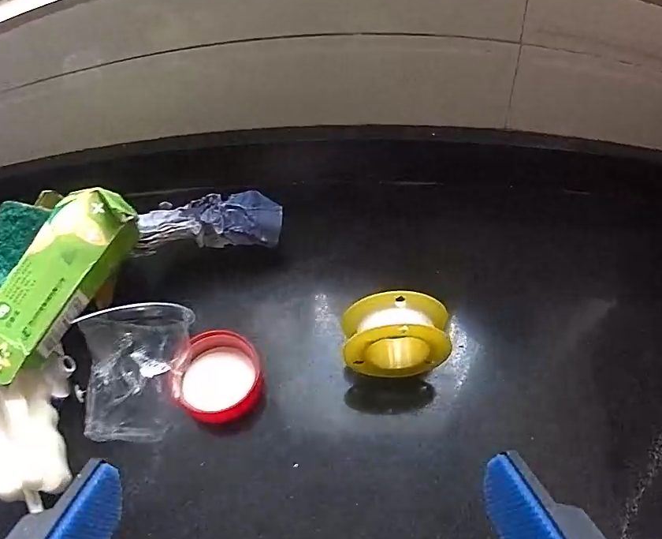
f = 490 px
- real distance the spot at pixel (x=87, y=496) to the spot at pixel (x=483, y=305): 25.0 cm.
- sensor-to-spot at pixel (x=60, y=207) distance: 24.2 cm.
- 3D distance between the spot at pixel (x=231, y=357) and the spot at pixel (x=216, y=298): 5.0 cm.
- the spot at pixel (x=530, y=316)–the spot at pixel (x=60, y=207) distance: 28.6 cm.
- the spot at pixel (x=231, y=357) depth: 26.3 cm.
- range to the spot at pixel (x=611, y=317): 27.8 cm.
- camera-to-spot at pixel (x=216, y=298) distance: 29.9 cm.
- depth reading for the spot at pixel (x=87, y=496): 8.8 cm.
